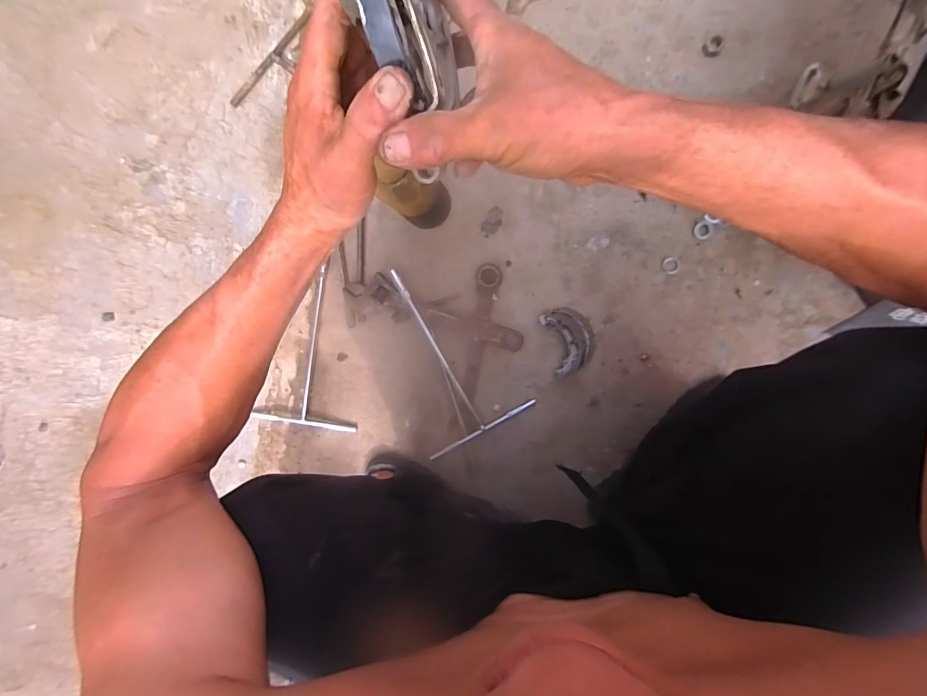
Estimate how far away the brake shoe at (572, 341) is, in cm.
63.8
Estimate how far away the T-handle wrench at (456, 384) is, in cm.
67.2
